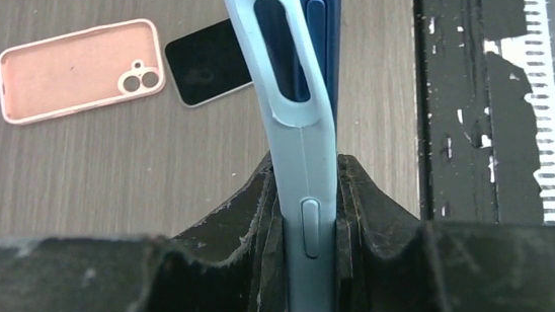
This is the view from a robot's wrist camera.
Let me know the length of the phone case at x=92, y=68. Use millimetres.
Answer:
Approx. 156 mm.
